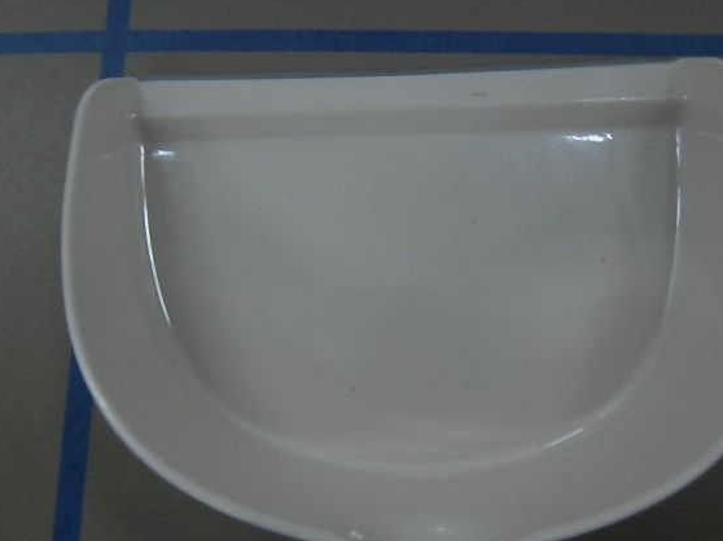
Tell me the distance between pixel (145, 277) and the bare pan located at (407, 306).
[1] 0.100 m
[2] 0.200 m
Answer:
1
Measure how far pixel (586, 284) and pixel (14, 220) are from each other.
[1] 0.429 m
[2] 0.224 m
Answer:
2
Estimate the camera's range to pixel (14, 220).
[1] 0.154 m
[2] 0.100 m
[3] 0.239 m
Answer:
3
Does pixel (100, 135) lie beyond 0.42 m of the camera?
[1] Yes
[2] No
Answer:
2
